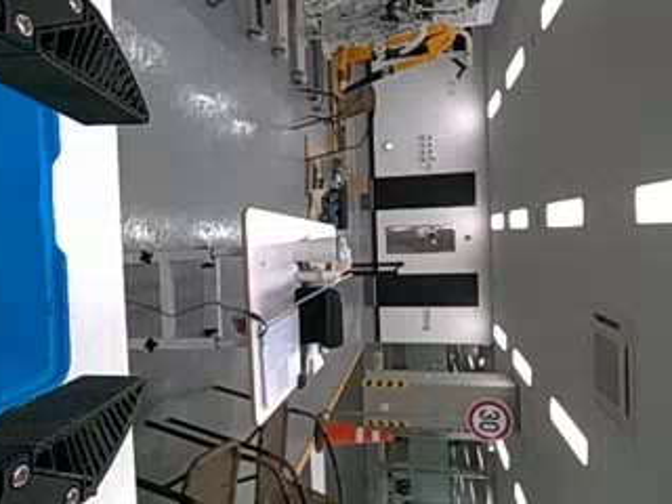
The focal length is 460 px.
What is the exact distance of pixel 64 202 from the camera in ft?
1.60

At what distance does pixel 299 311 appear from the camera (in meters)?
1.61

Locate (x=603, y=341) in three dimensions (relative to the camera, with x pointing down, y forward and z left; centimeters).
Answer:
(79.9, 416.3, -238.8)

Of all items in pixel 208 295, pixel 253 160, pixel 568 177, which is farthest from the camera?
pixel 568 177

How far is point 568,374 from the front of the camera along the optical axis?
5084mm

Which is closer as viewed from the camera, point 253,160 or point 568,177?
point 253,160

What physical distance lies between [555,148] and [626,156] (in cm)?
165.3

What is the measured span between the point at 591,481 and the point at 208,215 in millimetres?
4513

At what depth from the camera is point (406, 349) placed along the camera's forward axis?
832.9 centimetres

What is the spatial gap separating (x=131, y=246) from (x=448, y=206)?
22.305ft

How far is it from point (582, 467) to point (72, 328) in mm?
5548

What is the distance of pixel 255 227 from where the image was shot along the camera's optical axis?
125.9cm

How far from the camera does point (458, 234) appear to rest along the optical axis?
26.283 ft

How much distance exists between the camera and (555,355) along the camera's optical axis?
5469 millimetres

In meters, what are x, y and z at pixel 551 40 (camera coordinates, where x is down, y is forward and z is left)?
(-2.396, 5.223, -2.430)

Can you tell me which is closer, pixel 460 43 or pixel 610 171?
pixel 610 171

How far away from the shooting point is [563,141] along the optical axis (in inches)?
195.68

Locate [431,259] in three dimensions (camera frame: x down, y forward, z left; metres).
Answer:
(0.128, 8.086, -1.665)

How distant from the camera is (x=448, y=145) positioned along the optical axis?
26.025 feet

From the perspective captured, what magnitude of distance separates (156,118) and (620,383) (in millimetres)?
4044

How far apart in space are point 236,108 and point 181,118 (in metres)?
0.74

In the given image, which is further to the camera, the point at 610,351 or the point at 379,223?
the point at 379,223

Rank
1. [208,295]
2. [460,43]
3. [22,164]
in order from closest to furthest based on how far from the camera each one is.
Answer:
[22,164] → [208,295] → [460,43]
